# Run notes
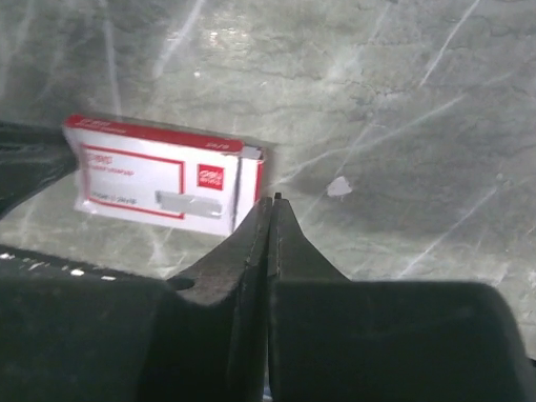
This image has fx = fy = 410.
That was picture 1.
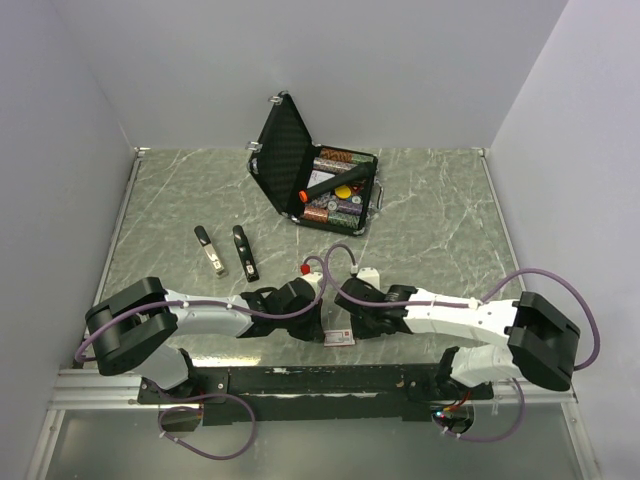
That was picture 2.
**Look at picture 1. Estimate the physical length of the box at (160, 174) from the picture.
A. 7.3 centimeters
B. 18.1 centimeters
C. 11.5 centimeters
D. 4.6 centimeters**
A

